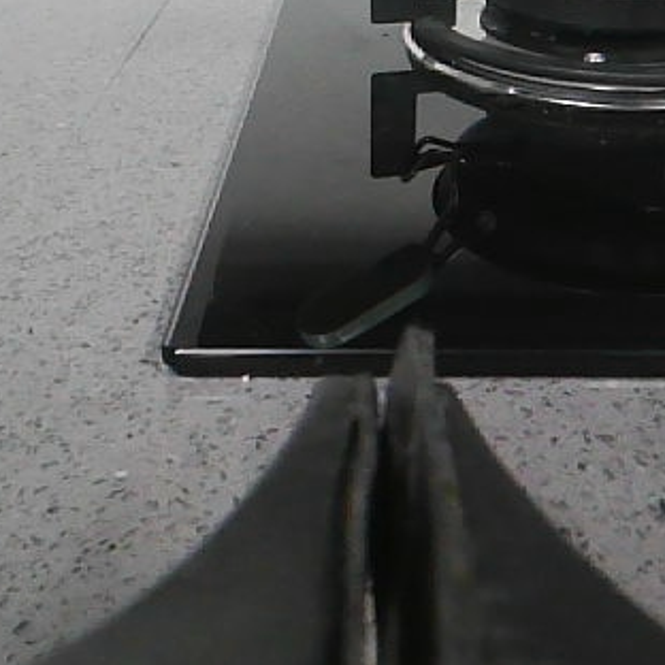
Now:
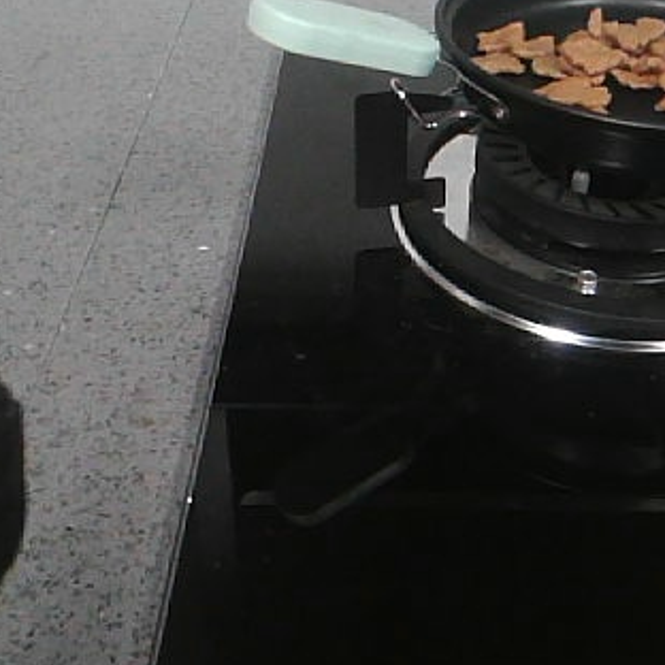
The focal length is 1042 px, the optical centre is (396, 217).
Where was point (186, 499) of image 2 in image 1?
[215, 201]
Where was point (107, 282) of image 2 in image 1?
[134, 89]
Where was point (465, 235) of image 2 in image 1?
[476, 38]
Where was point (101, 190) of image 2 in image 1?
[126, 40]
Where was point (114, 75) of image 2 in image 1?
out of view
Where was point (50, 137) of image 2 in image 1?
[77, 13]
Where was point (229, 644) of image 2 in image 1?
[261, 276]
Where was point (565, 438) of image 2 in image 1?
[580, 159]
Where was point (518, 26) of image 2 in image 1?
out of view
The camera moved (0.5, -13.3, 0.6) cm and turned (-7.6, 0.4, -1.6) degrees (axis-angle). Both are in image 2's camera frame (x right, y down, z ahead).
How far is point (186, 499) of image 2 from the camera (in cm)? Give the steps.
In image 1: (215, 201)
Lens distortion: small
With the camera's turn undone = (215, 201) rotated by (7.6, -0.4, 1.6) degrees = (208, 56)
Disparity in y = 56 − 499 = -443 px
Pixels from centre = 56 − 217 = -161 px
Depth = (focal length × move down − pixels from centre × move ahead) ÷ disparity = (1042 × (-13.3) − (-161) × 0.6) ÷ (-443) = (-13858.6 − (-96.6)) ÷ (-443) = -13762 ÷ (-443) = 31.1 cm
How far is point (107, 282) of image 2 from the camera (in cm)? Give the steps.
In image 1: (134, 89)
Lens distortion: small
With the camera's turn undone = (134, 89) rotated by (7.6, -0.4, 1.6) degrees = (125, -63)
Disparity in y = -63 − 282 = -345 px
Pixels from centre = -63 − 217 = -280 px
Depth = (focal length × move down − pixels from centre × move ahead) ÷ disparity = (1042 × (-13.3) − (-280) × 0.6) ÷ (-345) = (-13858.6 − (-168)) ÷ (-345) = -13690.6 ÷ (-345) = 39.7 cm
